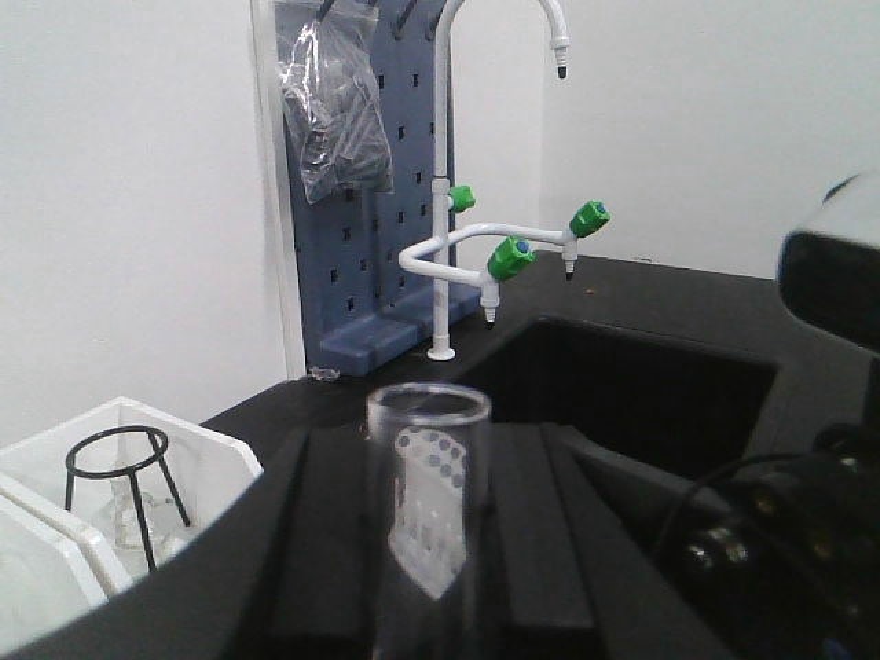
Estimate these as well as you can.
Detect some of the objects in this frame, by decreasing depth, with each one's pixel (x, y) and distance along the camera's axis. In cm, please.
black sink: [685, 409]; 111.1 cm
blue pegboard drying rack: [362, 311]; 108.9 cm
white lab faucet: [428, 257]; 103.6 cm
clear plastic bag: [330, 90]; 89.3 cm
white plastic bin: [209, 469]; 64.5 cm
white plastic bin: [47, 582]; 49.9 cm
white plastic bin: [113, 578]; 49.6 cm

